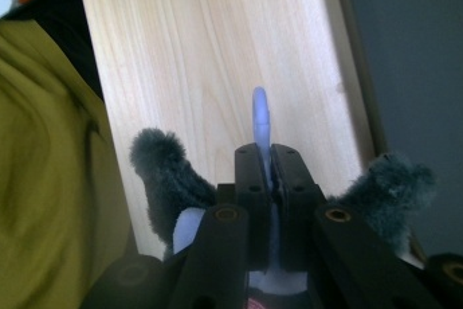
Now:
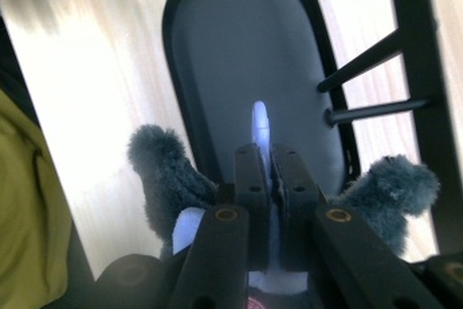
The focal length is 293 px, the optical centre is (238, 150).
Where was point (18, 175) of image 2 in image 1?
[63, 153]
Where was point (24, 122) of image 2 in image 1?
[80, 86]
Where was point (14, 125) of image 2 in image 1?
[66, 87]
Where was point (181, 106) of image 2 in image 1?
[340, 36]
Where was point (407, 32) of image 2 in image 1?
moved
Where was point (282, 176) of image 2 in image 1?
on the gripper
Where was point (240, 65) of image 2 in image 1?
out of view
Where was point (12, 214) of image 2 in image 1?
[50, 210]
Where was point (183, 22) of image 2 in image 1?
out of view
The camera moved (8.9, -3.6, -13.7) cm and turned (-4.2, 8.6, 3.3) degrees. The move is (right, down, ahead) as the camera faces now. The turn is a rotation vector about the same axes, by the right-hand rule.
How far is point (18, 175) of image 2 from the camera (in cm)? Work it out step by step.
In image 1: (63, 153)
Lens distortion: small
Corrected for the turn = (63, 153) rotated by (4.2, -8.6, -3.3) degrees = (-3, 143)
Shift in y = 143 − 175 = -32 px
Pixels from centre = 143 − 150 = -7 px
Depth = (focal length × move down − pixels from centre × move ahead) ÷ shift = (293 × (-3.6) − (-7) × (-13.7)) ÷ (-32) = (-1054.8 − 95.9) ÷ (-32) = -1150.7 ÷ (-32) = 36.0 cm
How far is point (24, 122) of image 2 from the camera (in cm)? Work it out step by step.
In image 1: (80, 86)
Lens distortion: small
Corrected for the turn = (80, 86) rotated by (4.2, -8.6, -3.3) degrees = (9, 67)
Shift in y = 67 − 122 = -55 px
Pixels from centre = 67 − 150 = -83 px
Depth = (focal length × move down − pixels from centre × move ahead) ÷ shift = (293 × (-3.6) − (-83) × (-13.7)) ÷ (-55) = (-1054.8 − 1137.1) ÷ (-55) = -2191.9 ÷ (-55) = 39.9 cm
